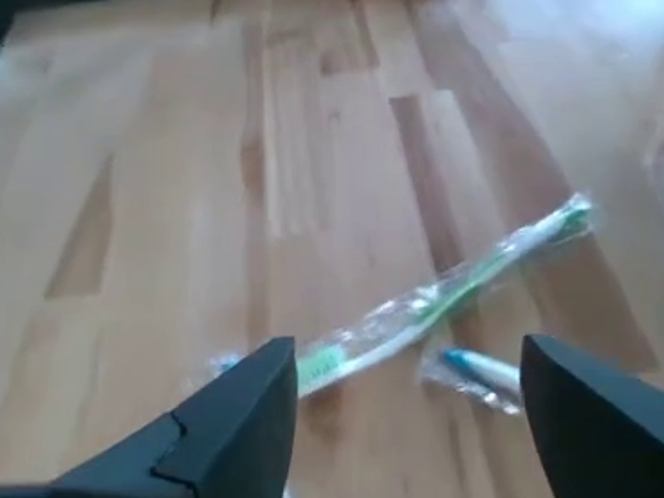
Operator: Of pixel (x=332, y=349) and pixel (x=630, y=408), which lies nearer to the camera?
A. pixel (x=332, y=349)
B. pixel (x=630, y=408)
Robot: B
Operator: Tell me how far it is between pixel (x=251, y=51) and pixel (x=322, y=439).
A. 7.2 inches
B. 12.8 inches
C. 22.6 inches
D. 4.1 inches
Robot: B
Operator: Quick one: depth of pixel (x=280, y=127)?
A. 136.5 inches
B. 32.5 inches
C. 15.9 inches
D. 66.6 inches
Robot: C
